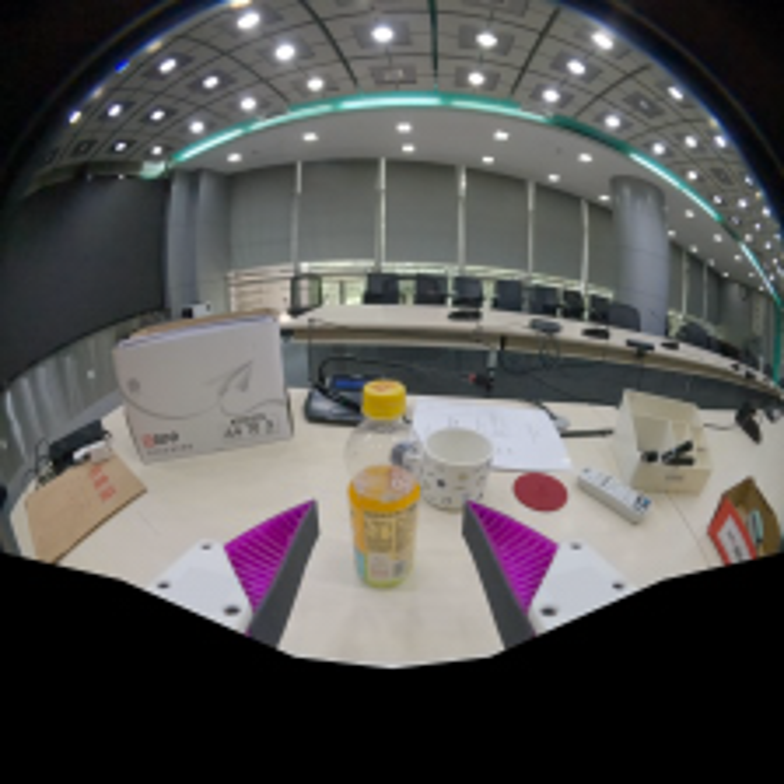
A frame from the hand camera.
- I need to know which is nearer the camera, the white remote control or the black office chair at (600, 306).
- It looks like the white remote control is nearer.
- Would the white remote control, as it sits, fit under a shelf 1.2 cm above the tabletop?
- No
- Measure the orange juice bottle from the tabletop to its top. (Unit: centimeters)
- Its top is 21.1 cm up.
